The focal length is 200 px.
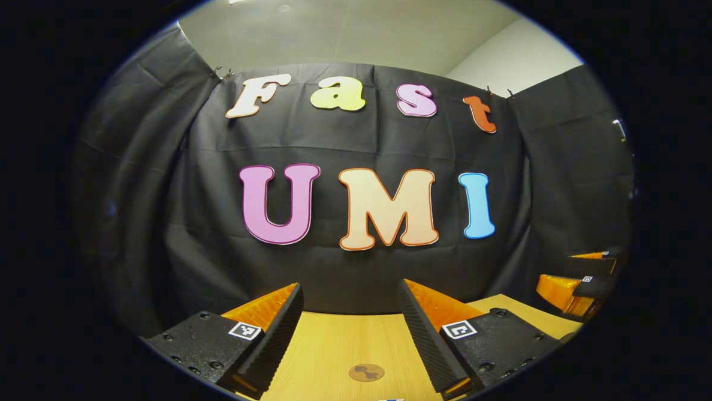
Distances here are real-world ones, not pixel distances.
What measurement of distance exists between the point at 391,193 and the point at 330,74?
77.9 cm

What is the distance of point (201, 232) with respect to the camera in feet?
1.825

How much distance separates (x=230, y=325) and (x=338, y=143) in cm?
69.9

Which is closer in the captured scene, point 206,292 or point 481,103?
point 206,292

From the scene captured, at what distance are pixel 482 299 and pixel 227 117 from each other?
1.510 metres

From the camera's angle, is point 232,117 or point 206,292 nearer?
point 206,292

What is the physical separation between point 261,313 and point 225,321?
1.11 inches

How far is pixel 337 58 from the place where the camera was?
144.1cm

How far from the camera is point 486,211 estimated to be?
26.70 inches

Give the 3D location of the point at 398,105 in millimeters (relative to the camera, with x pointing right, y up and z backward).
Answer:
(194, 490, -760)

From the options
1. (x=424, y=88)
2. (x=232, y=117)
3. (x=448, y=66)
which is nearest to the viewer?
(x=232, y=117)

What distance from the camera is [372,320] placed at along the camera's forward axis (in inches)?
23.24

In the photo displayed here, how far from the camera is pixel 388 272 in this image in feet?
2.092

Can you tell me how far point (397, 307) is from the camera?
638mm

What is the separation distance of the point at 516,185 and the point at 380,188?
0.713 meters

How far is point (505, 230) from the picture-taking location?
2.227ft

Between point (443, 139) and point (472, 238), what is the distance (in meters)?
0.484

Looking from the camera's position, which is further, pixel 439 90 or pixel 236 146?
pixel 439 90

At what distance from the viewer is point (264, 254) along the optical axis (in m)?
0.606

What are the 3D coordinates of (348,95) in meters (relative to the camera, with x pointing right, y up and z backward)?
(-0.032, 0.547, -0.757)

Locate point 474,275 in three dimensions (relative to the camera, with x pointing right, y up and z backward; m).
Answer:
(0.515, -0.369, -0.654)

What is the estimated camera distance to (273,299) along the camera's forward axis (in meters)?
0.107

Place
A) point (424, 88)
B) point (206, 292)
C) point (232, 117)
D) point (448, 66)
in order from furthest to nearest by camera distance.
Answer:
point (448, 66) → point (424, 88) → point (232, 117) → point (206, 292)
